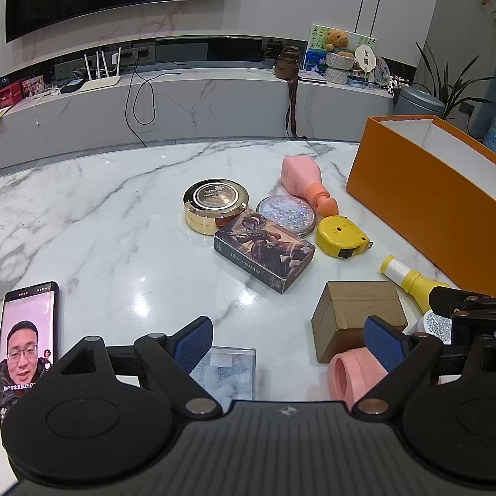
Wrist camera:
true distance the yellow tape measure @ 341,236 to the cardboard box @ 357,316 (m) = 0.125
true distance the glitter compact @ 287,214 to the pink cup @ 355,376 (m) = 0.202
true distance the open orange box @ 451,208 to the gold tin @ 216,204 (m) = 0.255
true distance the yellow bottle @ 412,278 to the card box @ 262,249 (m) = 0.149
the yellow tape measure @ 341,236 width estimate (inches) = 2.1
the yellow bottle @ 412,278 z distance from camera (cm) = 27.1
